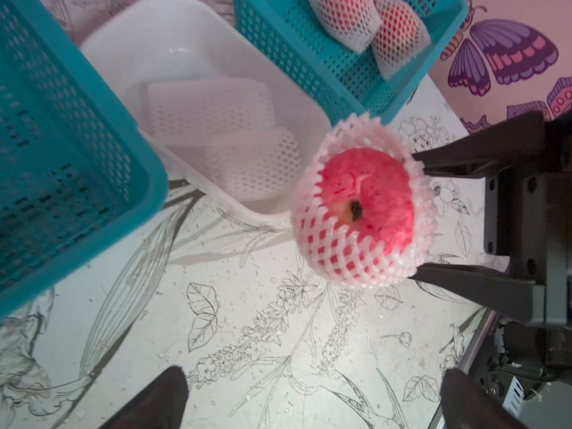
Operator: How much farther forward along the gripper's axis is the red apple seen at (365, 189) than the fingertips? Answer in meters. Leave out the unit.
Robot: 0.066
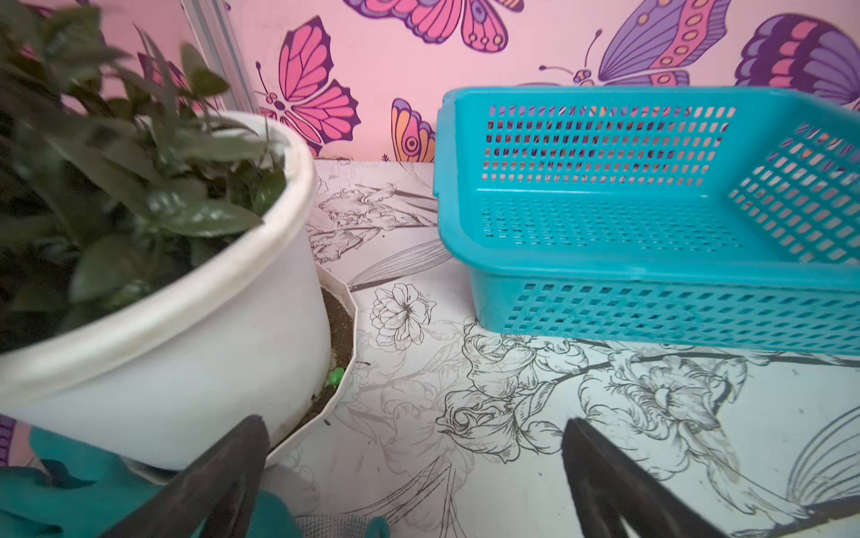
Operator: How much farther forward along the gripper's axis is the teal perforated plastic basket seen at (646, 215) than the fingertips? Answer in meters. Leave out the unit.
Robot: 0.257
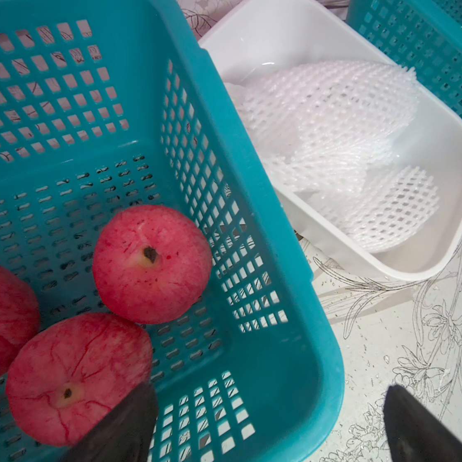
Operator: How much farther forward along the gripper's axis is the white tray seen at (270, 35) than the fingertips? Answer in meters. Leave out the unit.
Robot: 0.256
